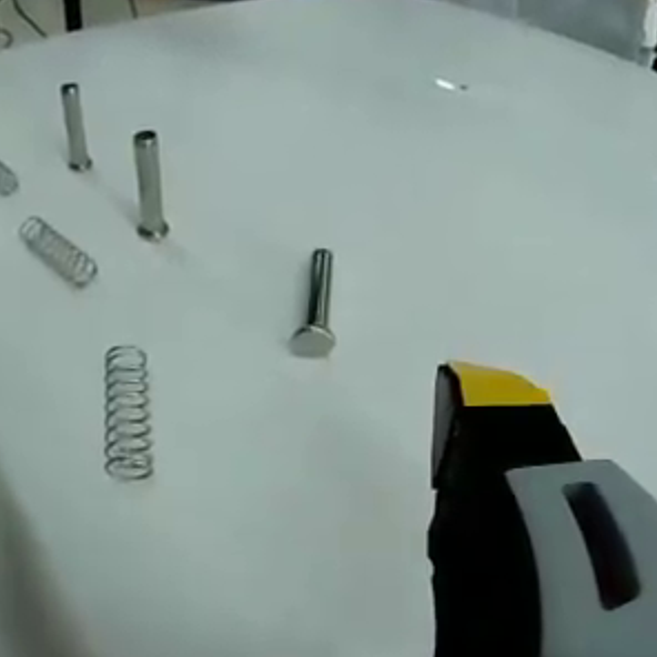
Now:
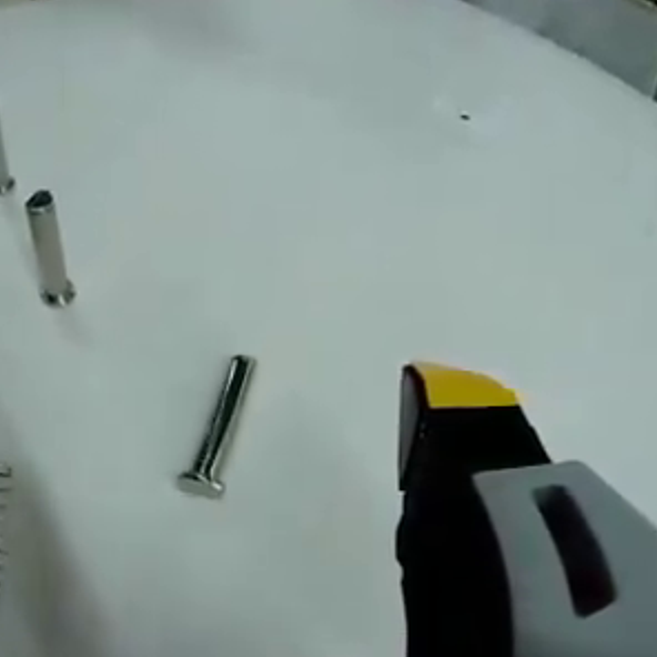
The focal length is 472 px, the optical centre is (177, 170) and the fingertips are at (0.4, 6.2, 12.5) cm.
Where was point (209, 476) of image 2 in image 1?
[322, 326]
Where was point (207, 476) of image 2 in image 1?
[320, 326]
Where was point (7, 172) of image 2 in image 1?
[86, 153]
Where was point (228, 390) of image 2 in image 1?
[320, 272]
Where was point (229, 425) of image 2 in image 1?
[326, 293]
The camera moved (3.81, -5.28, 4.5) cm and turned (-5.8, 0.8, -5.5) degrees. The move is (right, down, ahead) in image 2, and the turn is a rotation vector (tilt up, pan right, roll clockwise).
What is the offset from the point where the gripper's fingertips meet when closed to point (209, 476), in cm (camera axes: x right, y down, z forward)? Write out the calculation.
In image 1: (322, 326)
Lens distortion: too large to triangulate
Depth ≈ 13.5 cm
Right of the camera ≈ 1.1 cm
Down from the camera ≈ 10.4 cm
Offset = (right, down, depth) − fingertips = (1.1, 10.4, 13.5) − (0.4, 6.2, 12.5) = (0.7, 4.2, 1.0) cm
Would the fingertips close on that exact spot? no
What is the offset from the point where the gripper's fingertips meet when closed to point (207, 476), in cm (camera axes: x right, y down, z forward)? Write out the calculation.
In image 1: (320, 326)
Lens distortion: too large to triangulate
Depth ≈ 13.5 cm
Right of the camera ≈ 1.0 cm
Down from the camera ≈ 10.3 cm
Offset = (right, down, depth) − fingertips = (1.0, 10.3, 13.5) − (0.4, 6.2, 12.5) = (0.6, 4.1, 1.0) cm
Would the fingertips close on that exact spot? no
